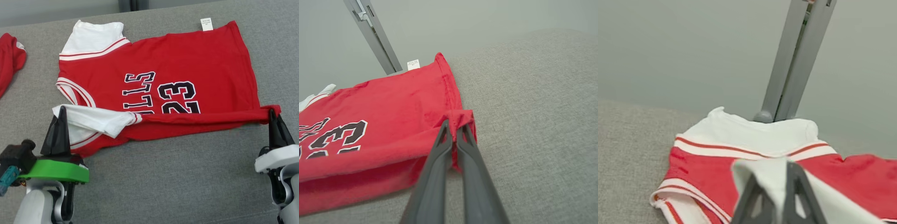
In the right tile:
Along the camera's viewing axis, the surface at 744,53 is 0.66 m out.
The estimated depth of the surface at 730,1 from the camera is 0.61 m.
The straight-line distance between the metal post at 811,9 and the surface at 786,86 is 0.15 m.
